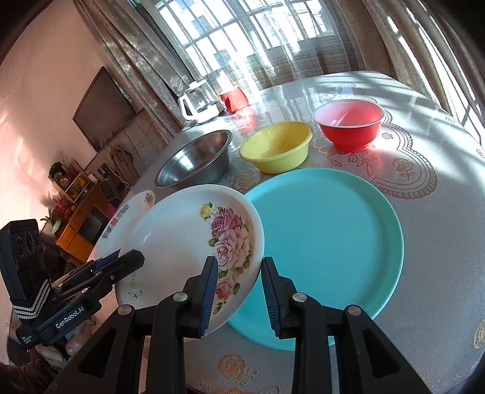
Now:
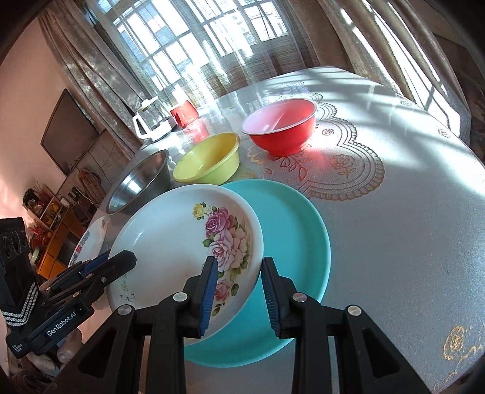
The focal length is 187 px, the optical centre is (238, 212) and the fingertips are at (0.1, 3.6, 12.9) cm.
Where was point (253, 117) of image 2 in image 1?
[322, 110]
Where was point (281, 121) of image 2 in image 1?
[345, 119]
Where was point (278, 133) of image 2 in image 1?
[349, 129]
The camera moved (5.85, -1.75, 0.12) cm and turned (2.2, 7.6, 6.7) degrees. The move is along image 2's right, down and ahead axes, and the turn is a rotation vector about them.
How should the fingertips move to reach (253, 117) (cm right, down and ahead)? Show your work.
Same point in image 1: (322, 110)
Lens distortion: too large to triangulate
Depth by eye ≈ 26.7 cm
Right of the camera ≈ 2.3 cm
Down from the camera ≈ -14.9 cm
From the fingertips = (right, down, depth) − fingertips = (2.3, -14.9, 26.7) − (0.1, 3.6, 12.9) = (2.2, -18.5, 13.8) cm
Would the fingertips close on that exact spot? no
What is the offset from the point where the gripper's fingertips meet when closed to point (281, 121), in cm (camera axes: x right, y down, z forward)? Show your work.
Same point in image 1: (345, 119)
Lens distortion: too large to triangulate
Depth by eye ≈ 27.9 cm
Right of the camera ≈ 7.2 cm
Down from the camera ≈ -15.0 cm
From the fingertips = (right, down, depth) − fingertips = (7.2, -15.0, 27.9) − (0.1, 3.6, 12.9) = (7.1, -18.6, 15.0) cm
Would the fingertips close on that exact spot? no
